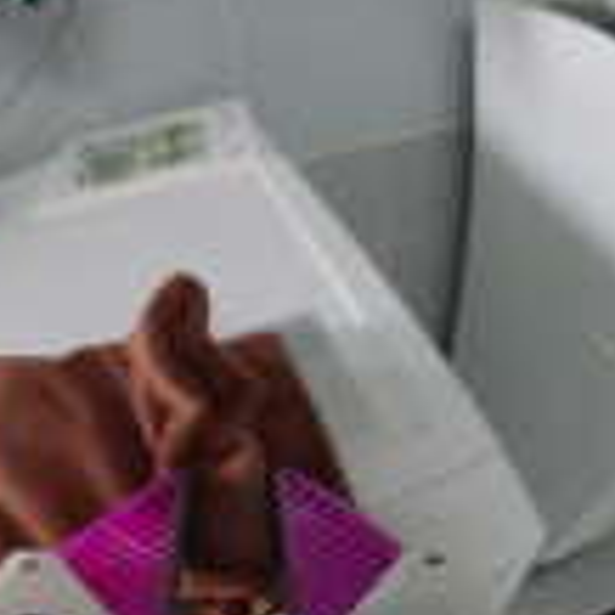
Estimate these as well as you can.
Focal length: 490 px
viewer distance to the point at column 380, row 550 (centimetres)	10.7
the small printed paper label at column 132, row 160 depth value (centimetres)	48.7
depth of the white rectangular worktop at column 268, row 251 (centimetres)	36.3
